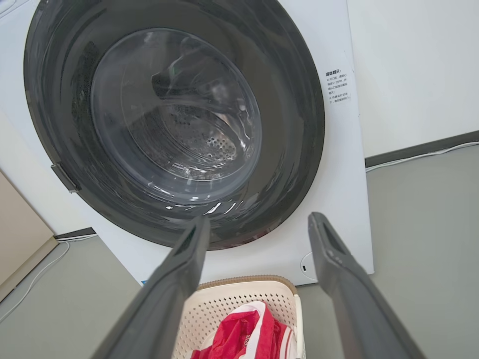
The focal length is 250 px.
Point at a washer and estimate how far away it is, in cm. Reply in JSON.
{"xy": [134, 126], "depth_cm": 46.5}
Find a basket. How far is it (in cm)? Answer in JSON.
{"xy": [221, 295], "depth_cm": 53.5}
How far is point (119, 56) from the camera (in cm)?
38.0
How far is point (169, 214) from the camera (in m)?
0.489
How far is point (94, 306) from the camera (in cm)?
77.6
